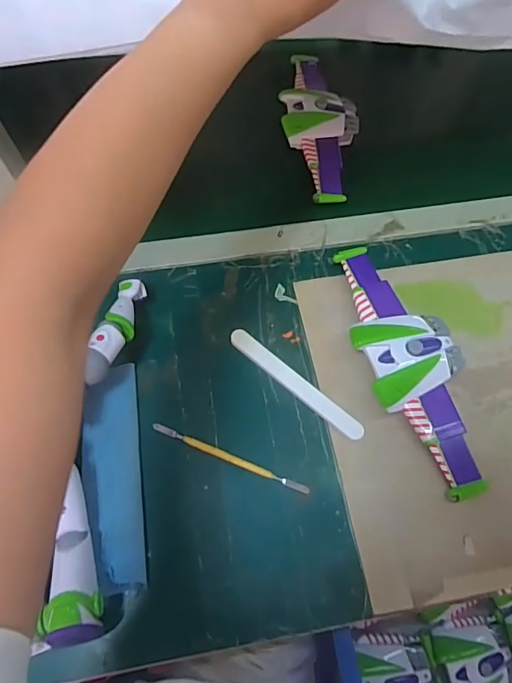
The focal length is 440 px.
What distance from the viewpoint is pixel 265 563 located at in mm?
411

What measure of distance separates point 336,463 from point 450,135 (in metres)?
0.996

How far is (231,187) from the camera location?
0.597 meters

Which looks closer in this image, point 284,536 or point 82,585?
point 82,585

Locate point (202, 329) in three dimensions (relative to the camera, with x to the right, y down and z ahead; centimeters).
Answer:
(-6.1, -1.4, 50.6)

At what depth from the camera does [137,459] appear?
442mm

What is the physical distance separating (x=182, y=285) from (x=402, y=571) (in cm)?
37.8

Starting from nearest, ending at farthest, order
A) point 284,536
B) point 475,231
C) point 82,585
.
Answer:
point 82,585 < point 284,536 < point 475,231

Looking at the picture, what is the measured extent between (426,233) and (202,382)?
34.4cm

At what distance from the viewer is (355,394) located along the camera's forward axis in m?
0.471

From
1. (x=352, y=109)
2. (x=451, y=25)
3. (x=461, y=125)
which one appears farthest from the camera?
(x=461, y=125)

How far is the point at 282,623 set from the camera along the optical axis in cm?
39.2

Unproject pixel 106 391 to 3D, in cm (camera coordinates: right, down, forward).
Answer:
(-15.6, 5.2, 46.4)

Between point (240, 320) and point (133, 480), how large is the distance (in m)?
0.205

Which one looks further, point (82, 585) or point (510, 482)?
point (510, 482)

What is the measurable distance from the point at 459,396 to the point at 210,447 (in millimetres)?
270

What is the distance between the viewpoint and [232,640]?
38.7 cm

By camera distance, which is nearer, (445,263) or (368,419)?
(368,419)

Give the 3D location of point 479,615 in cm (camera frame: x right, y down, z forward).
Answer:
(30.8, 37.7, 61.1)

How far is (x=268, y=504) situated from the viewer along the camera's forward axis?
16.90 inches

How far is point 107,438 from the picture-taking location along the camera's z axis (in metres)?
0.446

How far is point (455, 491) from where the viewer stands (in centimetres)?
42.6

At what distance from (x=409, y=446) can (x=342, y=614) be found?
0.543 feet
